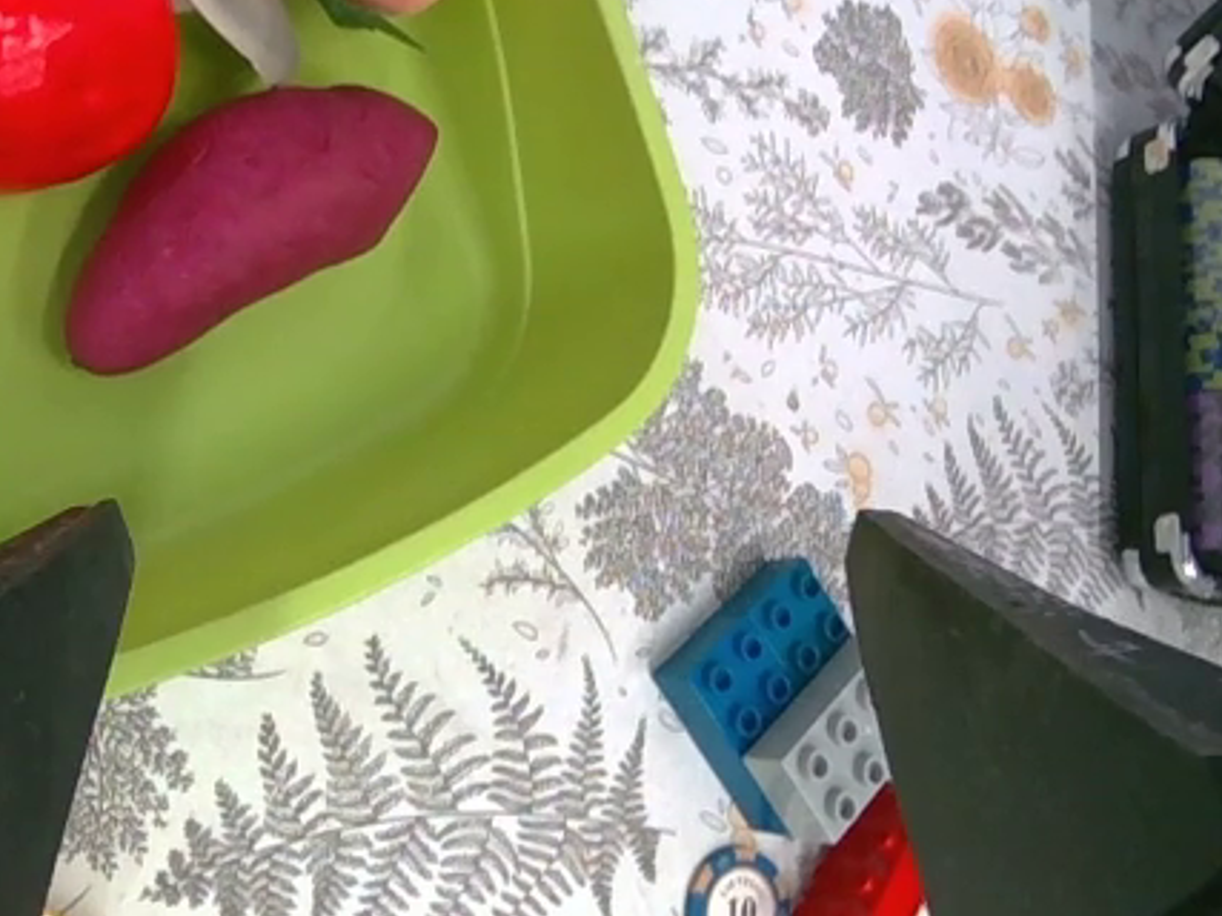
I want to know how far the food seen at (279,181) is from the camera. Reply in plain English.
About 31.4 centimetres from the camera.
I want to know how far the red fruit seen at (10,1) is from the camera. Reply in plain English.
About 26.3 centimetres from the camera.
To grasp the food seen at (279,181), what opening width is needed? Reply in plain English.
My estimate is 4.8 centimetres.
